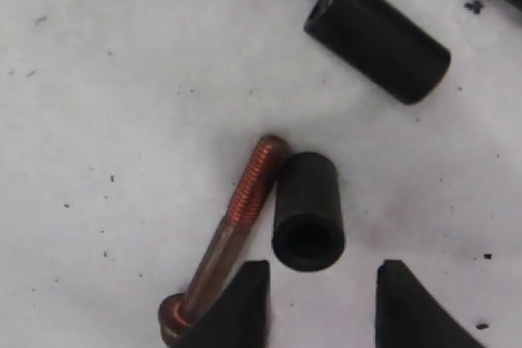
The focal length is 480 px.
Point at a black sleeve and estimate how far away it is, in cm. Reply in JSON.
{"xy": [308, 210], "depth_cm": 11.5}
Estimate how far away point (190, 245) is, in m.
0.16
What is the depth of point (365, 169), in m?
0.15
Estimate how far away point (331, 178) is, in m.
0.13
